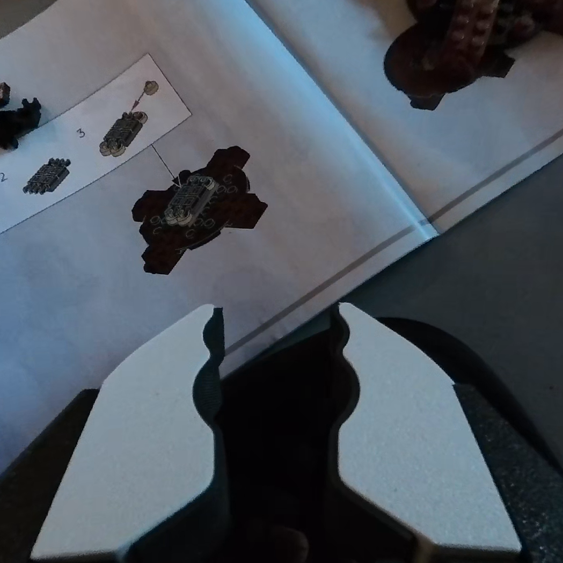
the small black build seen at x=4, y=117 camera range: 17.9 cm
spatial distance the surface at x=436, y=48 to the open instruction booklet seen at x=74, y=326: 18.5 cm
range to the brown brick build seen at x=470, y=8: 19.1 cm
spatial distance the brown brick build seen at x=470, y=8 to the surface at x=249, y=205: 12.0 cm
